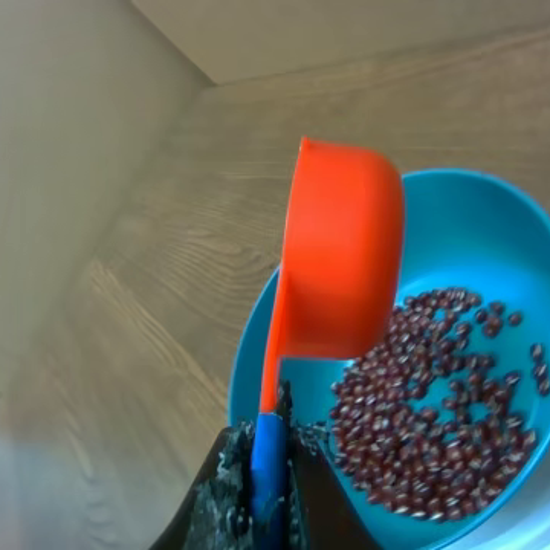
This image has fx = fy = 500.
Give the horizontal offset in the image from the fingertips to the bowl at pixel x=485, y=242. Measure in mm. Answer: Right 96 millimetres.
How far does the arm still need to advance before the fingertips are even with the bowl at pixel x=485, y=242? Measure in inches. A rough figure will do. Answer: 6 inches.
